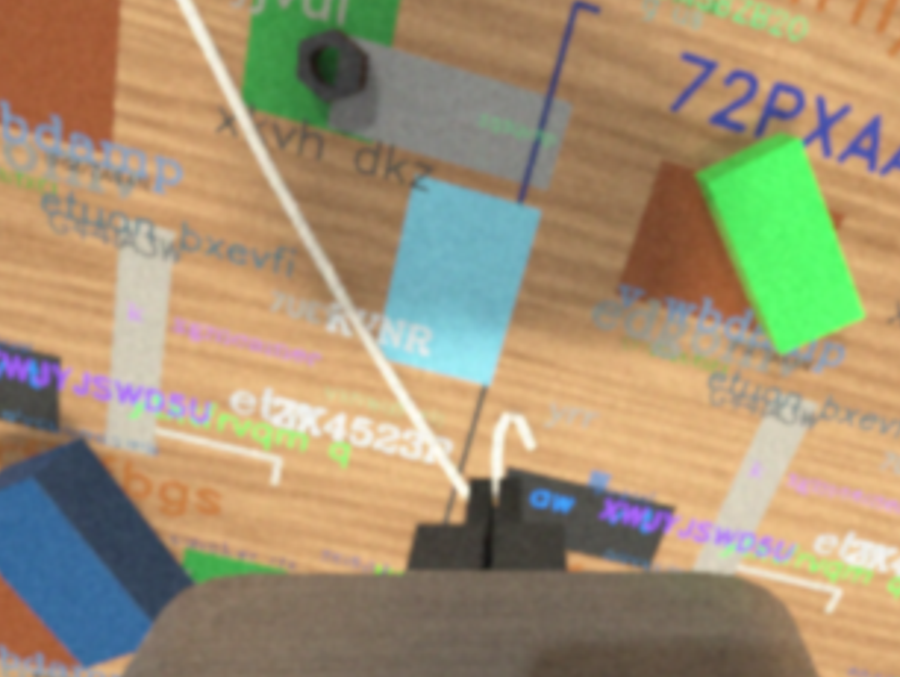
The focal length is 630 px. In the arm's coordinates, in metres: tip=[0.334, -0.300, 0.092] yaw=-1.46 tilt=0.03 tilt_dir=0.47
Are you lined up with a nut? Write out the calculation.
Nut: pixel (316, 75)
Going straight down, the gripper lands at: (507, 389)
Offset right in the picture ≈ -0.058 m
Offset up in the picture ≈ 0.113 m
Picture right, in the arm's axes = (cos(yaw), sin(yaw)) = (cos(-1.46), sin(-1.46)) = (0.111, -0.994)
Picture up, in the arm's axes = (-sin(yaw), cos(yaw)) = (0.994, 0.111)
Move = offset right × picture right + offset up × picture up = -0.058 × (0.111, -0.994) + 0.113 × (0.994, 0.111) = (0.106, 0.070) m
Target = tip + move = (0.334, -0.300) + (0.106, 0.070) = (0.440, -0.230) m
Length of the move = √(0.106² + 0.070²) = 0.127 m
Lined up (within 0.02 m)? 0.127 ≥ 0.02, so no
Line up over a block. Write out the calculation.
Block: pixel (780, 242)
Going straight down, the gripper lands at: (507, 389)
Offset right in the picture ≈ 0.091 m
Offset up in the picture ≈ 0.063 m
Picture right, in the arm's axes = (cos(yaw), sin(yaw)) = (cos(-1.46), sin(-1.46)) = (0.111, -0.994)
Picture up, in the arm's axes = (-sin(yaw), cos(yaw)) = (0.994, 0.111)
Move = offset right × picture right + offset up × picture up = 0.091 × (0.111, -0.994) + 0.063 × (0.994, 0.111) = (0.073, -0.083) m
Target = tip + move = (0.334, -0.300) + (0.073, -0.083) = (0.407, -0.383) m
Length of the move = √(0.073² + (-0.083)²) = 0.111 m
Lined up before the move (within 0.02 m)? 0.111 ≥ 0.02, so no
